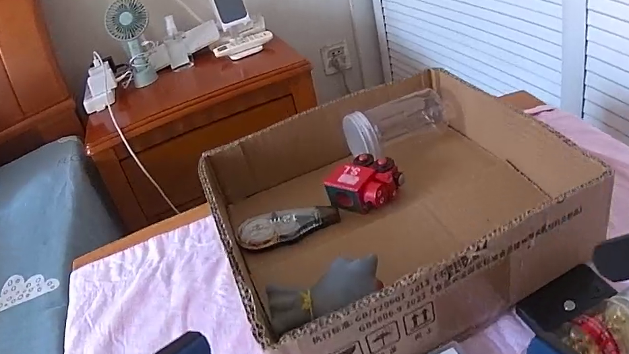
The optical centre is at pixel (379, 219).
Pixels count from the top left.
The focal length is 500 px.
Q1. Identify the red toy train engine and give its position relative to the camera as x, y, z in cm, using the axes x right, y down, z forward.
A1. (-0.4, -2.5, 40.6)

